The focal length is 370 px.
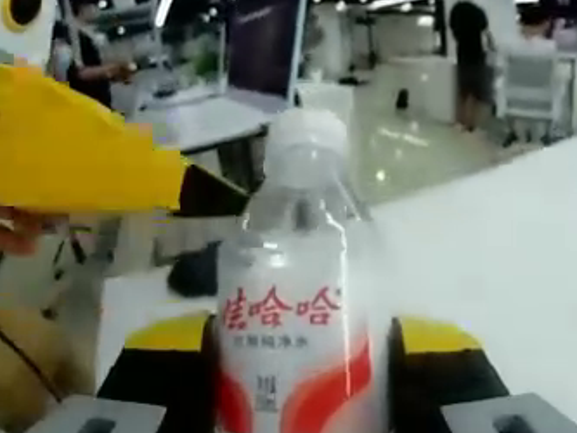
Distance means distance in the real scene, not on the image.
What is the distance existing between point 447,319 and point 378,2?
17.770 ft

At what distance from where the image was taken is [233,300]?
9.4 cm

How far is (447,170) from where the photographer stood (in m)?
2.72

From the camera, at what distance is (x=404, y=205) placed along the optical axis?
53.9 centimetres

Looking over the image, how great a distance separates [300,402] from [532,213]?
1.667 feet

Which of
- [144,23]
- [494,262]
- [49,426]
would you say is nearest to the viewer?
[49,426]

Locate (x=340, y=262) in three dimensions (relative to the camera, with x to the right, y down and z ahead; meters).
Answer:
(0.013, 0.012, 0.094)

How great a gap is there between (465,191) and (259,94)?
38.7 centimetres

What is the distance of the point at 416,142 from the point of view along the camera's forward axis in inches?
135.51

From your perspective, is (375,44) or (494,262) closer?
(494,262)

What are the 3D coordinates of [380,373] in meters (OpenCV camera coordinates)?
(0.023, 0.041, 0.088)

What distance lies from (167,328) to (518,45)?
8.956 feet

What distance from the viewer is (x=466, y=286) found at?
34.7 cm

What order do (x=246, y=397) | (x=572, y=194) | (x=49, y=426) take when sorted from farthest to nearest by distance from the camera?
(x=572, y=194), (x=246, y=397), (x=49, y=426)

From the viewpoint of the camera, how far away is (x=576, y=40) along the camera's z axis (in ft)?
7.25

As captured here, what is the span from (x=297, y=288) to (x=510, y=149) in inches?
132.51

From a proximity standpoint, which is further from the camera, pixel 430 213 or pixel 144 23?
pixel 144 23

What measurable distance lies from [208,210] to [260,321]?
8.0 centimetres

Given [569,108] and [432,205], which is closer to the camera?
[432,205]

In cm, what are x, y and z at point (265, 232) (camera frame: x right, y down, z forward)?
(-0.6, 0.5, 10.3)

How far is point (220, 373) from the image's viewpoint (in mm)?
89

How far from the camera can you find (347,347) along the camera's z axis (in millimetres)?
85

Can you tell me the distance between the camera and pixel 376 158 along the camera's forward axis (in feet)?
10.41
